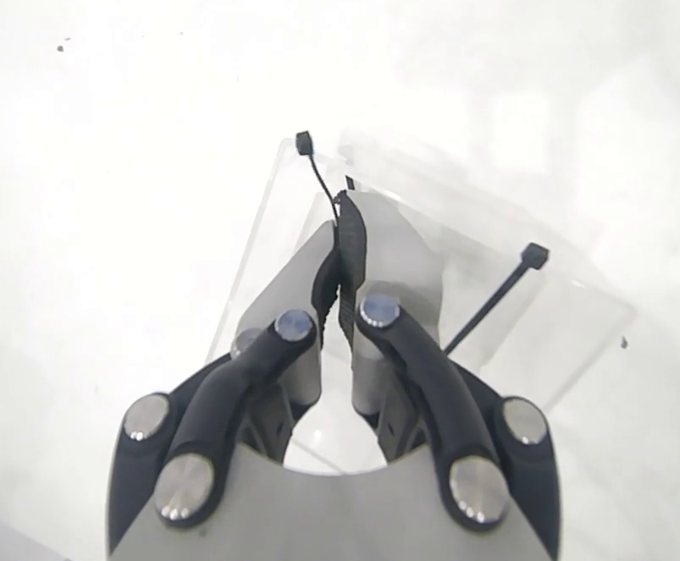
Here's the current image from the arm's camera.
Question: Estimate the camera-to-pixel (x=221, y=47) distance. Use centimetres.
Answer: 12.4 centimetres

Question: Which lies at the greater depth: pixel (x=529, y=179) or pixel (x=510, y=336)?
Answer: pixel (x=510, y=336)

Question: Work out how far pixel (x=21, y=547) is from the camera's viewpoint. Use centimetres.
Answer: 223.0 centimetres

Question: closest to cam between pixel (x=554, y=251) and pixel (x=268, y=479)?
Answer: pixel (x=268, y=479)

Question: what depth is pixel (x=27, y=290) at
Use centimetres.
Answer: 21.5 centimetres

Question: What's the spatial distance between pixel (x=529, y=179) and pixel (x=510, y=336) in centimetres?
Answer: 5.7 centimetres

